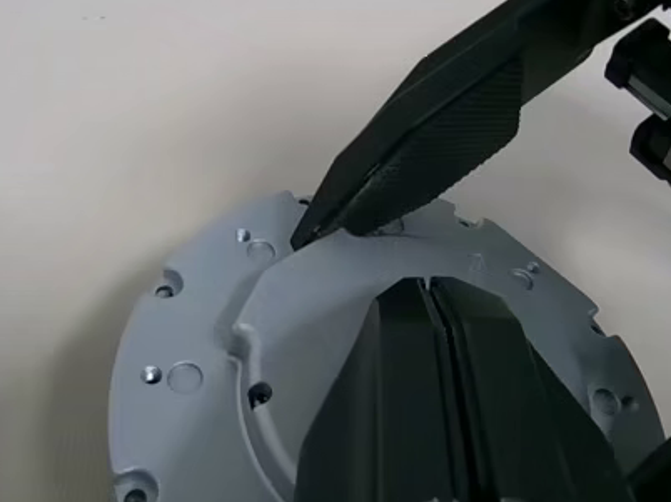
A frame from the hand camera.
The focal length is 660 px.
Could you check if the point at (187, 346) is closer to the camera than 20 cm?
Yes
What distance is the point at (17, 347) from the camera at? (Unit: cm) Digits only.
14.4
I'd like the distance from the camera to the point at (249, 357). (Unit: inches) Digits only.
4.0
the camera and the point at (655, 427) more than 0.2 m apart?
No
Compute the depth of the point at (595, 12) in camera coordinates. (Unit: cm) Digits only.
12.3
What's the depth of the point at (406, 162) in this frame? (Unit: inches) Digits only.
4.6
